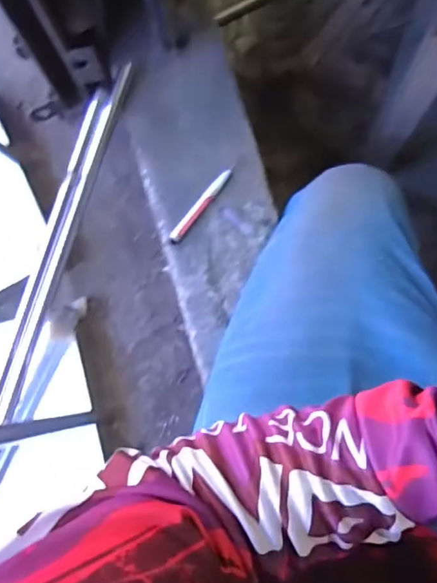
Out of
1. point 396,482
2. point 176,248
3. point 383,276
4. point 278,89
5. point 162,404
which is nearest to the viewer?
point 396,482

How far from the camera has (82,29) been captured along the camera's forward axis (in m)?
0.599

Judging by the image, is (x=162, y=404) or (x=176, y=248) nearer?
(x=176, y=248)

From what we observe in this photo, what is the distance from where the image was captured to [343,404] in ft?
0.915

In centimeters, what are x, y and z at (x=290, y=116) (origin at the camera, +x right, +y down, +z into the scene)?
(14.3, -34.8, 100.8)

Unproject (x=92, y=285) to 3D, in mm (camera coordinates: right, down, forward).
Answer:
(-177, -8, 721)

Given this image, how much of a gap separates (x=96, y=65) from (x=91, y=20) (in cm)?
5.5

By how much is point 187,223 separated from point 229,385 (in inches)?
8.68

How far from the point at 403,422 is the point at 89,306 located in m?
0.539

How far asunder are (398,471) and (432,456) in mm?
18

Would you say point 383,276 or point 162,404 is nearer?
point 383,276

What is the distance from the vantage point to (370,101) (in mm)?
997

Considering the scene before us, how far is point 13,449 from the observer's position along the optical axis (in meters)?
0.705

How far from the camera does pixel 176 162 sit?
2.039 ft

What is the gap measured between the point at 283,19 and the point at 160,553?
107.8cm

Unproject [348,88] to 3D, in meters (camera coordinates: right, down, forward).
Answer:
(0.257, -0.401, 1.001)

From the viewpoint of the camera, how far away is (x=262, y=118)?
39.74 inches

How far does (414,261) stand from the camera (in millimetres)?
486

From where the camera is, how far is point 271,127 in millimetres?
1007

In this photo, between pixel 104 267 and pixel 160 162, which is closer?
pixel 160 162

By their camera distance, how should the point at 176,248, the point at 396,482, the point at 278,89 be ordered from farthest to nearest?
the point at 278,89 > the point at 176,248 > the point at 396,482

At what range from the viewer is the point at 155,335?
69.7cm

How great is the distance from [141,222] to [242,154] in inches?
7.18
